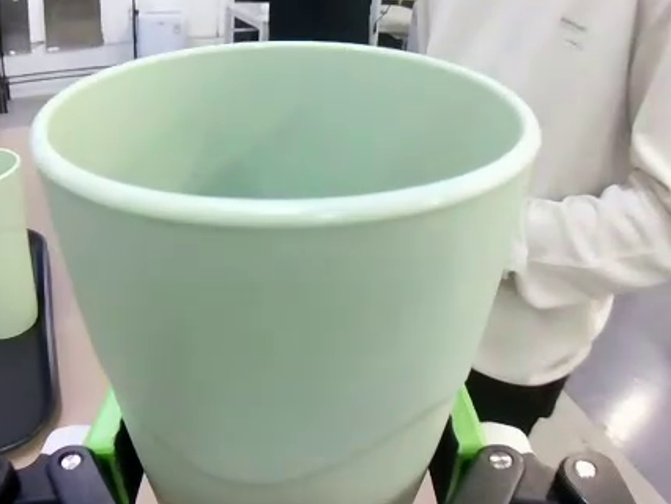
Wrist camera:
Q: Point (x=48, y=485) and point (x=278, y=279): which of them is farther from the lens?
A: point (x=48, y=485)
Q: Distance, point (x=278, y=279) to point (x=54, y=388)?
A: 43.0 centimeters
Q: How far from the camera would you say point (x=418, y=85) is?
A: 10.6 centimeters
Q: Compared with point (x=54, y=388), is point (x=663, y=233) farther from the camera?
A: yes
